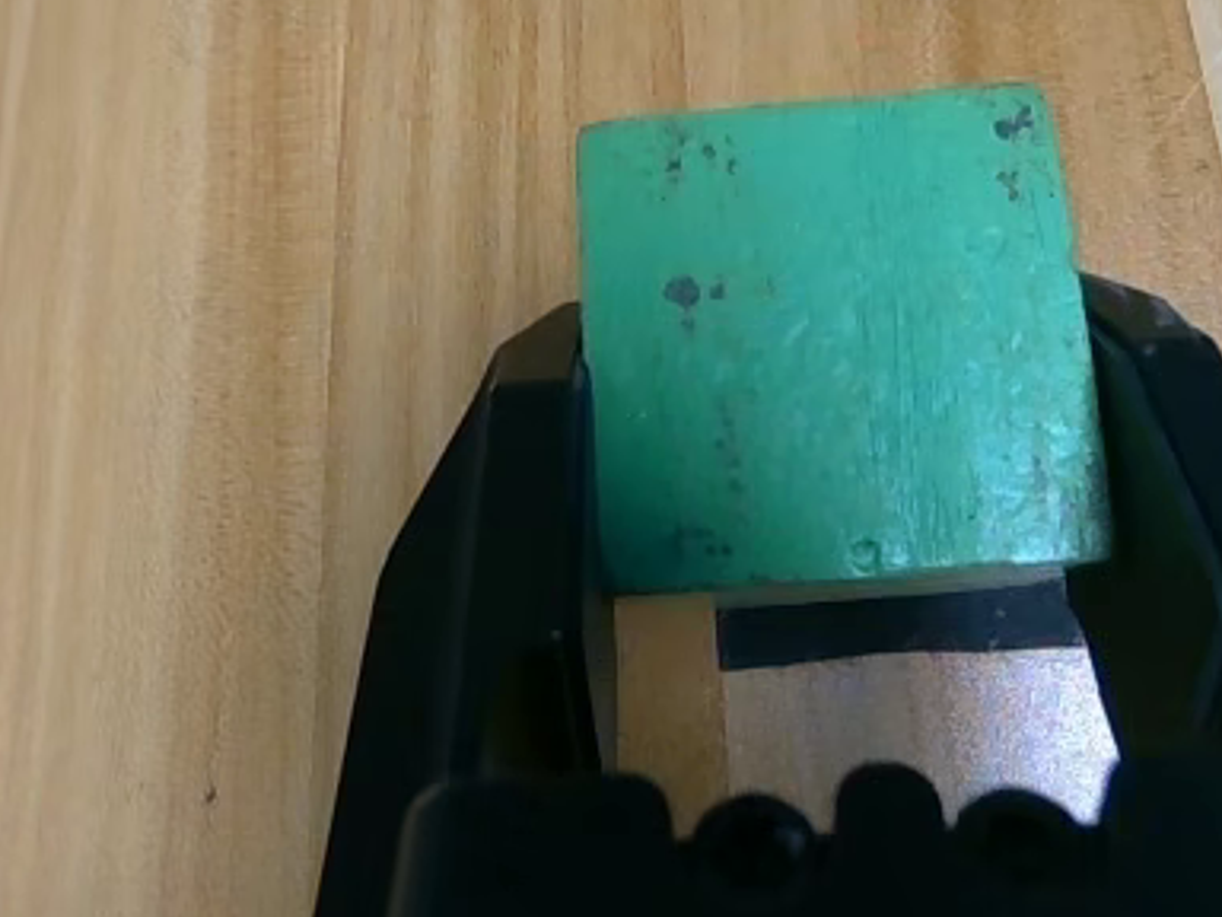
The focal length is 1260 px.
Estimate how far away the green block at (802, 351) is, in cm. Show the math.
True size ≈ 4.0 cm
Opposite edges: (589, 370), (1084, 327)
Size in pixels = √((1084 - 589)² + (370 - 327)²) = 497 px
Distance from the camera = focal length · true size / size in pixels = 1260 · 4.0 / 497 = 10.1 cm
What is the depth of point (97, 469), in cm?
19.7
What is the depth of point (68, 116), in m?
0.221
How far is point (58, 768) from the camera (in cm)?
18.2
